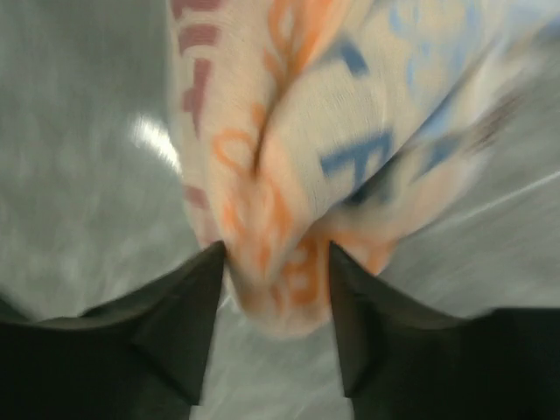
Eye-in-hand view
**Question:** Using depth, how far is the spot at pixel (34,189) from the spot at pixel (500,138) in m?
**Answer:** 0.303 metres.

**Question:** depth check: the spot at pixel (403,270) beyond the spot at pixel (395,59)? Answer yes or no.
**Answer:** Yes.

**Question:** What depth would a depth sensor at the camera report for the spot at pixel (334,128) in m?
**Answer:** 0.137 metres.

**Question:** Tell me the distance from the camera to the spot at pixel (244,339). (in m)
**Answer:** 0.244 metres.

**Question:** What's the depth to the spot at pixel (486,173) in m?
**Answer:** 0.210 metres.

